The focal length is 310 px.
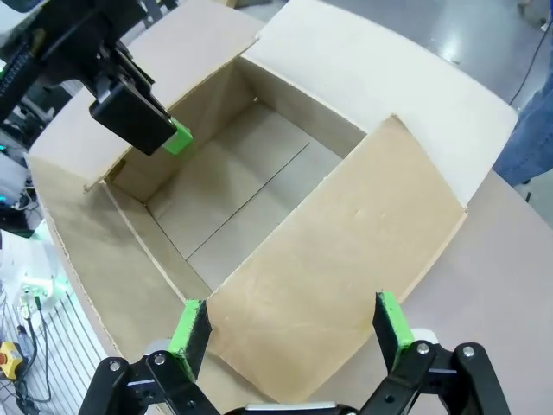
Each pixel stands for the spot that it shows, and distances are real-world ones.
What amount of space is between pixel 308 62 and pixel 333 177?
193 millimetres

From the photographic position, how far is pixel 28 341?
22.87 inches

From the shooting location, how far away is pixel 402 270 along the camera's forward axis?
9.63 inches

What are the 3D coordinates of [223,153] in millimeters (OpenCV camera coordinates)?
(-80, -89, 453)

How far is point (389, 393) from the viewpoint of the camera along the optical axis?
0.075m

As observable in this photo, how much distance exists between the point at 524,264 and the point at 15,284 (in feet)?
3.117

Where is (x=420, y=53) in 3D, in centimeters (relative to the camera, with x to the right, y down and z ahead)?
(15.9, -17.9, 29.2)

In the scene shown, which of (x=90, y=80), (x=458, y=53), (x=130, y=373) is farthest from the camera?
(x=458, y=53)

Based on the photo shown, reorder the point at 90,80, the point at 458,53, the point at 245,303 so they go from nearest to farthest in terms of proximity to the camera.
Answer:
1. the point at 90,80
2. the point at 245,303
3. the point at 458,53

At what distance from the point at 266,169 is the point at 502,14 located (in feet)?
7.505

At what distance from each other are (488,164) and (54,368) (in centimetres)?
90.9

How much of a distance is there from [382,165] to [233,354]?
0.619 feet

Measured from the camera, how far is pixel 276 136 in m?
0.444

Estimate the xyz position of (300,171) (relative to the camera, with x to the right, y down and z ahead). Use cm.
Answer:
(3.1, -5.7, 41.7)

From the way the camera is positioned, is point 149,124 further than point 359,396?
No

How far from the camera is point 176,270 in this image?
345 millimetres

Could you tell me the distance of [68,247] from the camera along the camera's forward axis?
19.7 centimetres

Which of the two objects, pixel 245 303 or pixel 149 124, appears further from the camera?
pixel 245 303

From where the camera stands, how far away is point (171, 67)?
0.557 meters

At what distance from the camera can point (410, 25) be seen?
1.533 meters

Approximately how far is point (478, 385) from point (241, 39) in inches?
24.65

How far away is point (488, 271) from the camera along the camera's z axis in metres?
0.323

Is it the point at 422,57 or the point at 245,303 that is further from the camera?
the point at 422,57
